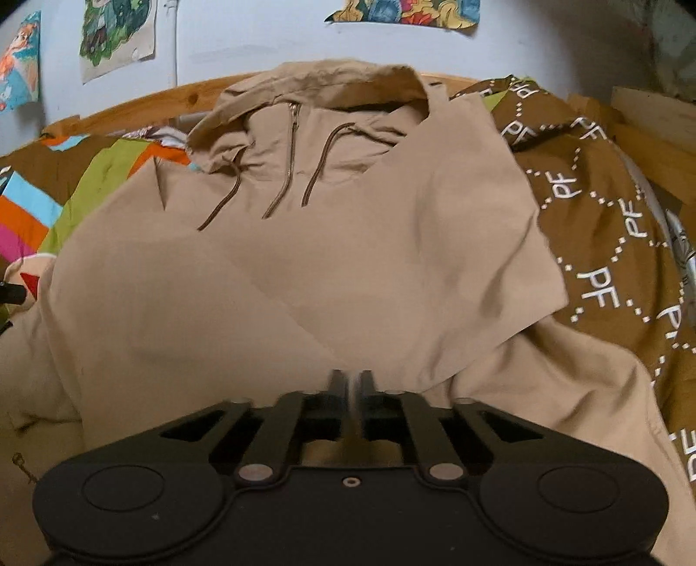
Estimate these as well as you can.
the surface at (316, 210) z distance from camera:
28 cm.
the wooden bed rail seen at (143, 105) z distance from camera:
42 cm.
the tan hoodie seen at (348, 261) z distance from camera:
24 cm.
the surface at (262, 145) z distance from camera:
35 cm.
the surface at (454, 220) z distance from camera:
23 cm.
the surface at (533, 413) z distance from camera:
14 cm.
